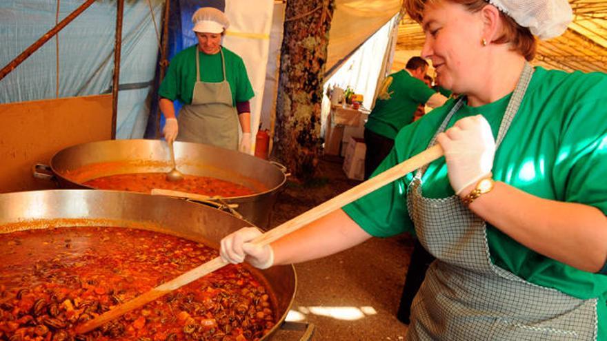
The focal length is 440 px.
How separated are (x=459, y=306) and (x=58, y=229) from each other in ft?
5.89

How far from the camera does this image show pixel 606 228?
958 millimetres

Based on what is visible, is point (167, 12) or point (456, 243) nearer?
point (456, 243)

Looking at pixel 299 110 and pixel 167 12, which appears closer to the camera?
pixel 167 12

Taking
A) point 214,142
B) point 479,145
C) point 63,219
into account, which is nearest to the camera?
point 479,145

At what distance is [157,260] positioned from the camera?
6.61 ft

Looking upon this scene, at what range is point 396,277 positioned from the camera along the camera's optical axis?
4609 mm

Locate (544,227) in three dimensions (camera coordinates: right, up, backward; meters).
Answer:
(0.55, -0.13, -1.02)

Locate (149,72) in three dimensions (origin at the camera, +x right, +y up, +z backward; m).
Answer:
(-1.62, 1.03, -4.66)

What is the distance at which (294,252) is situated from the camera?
5.18 ft

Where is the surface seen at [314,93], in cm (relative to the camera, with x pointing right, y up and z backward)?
(17, 114, -654)

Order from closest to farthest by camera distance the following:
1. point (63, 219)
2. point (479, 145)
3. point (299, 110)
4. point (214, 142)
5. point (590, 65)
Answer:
point (479, 145), point (63, 219), point (214, 142), point (299, 110), point (590, 65)

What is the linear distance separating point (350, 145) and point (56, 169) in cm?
615

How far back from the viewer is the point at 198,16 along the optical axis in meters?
3.66

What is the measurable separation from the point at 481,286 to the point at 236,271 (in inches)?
44.5

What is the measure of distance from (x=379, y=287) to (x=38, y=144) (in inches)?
124

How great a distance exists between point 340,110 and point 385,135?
270 cm

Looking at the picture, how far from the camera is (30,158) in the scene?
2879 mm

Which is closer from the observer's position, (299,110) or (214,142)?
(214,142)

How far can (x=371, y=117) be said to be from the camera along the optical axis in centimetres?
647

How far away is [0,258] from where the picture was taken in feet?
6.03

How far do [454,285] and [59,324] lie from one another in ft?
4.27

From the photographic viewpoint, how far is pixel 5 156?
270 centimetres
